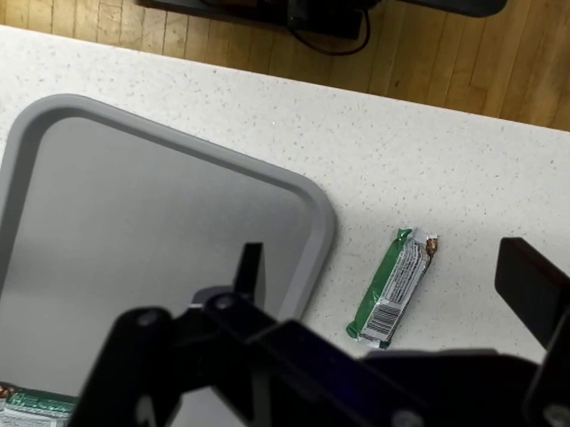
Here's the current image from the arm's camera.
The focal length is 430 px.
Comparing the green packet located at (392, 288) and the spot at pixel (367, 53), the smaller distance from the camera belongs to the green packet located at (392, 288).
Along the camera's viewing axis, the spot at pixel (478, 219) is 17.4 inches out.
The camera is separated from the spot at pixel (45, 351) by 17.8 inches.
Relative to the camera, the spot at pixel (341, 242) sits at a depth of 17.4 inches.
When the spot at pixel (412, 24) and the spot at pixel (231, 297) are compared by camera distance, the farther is the spot at pixel (412, 24).
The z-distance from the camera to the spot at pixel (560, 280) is 4.8 inches.
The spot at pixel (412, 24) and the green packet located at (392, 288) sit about 40.5 inches from each other.
